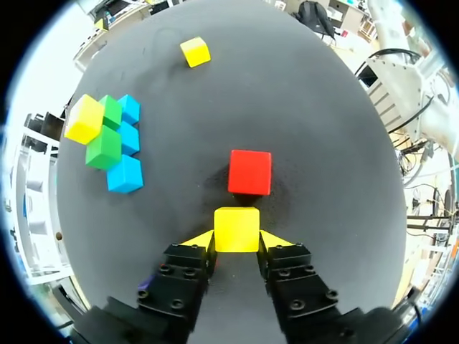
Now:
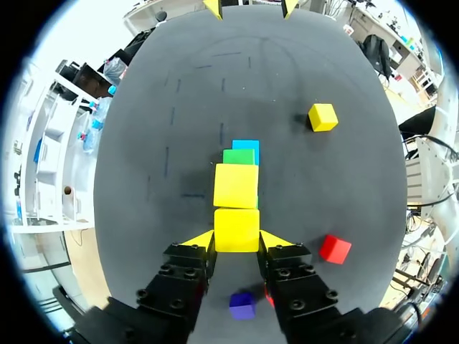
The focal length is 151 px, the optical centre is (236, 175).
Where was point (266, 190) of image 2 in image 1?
[146, 136]
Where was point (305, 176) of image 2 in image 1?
[184, 106]
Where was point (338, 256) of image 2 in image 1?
[252, 180]
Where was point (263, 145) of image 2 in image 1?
[144, 101]
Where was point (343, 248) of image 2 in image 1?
[256, 164]
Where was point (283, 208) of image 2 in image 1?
[164, 147]
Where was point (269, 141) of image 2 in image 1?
[149, 96]
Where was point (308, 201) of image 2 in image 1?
[191, 128]
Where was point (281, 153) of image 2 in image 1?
[159, 99]
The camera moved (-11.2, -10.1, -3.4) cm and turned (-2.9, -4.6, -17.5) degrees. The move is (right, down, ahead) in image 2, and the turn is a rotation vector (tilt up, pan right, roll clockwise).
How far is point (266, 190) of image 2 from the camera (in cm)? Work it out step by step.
Same point in image 1: (146, 136)
Lens distortion: too large to triangulate
Estimated depth ≈ 19.0 cm
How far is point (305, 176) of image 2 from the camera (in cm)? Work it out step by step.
Same point in image 1: (184, 106)
Lens distortion: too large to triangulate
Estimated depth ≈ 18.6 cm
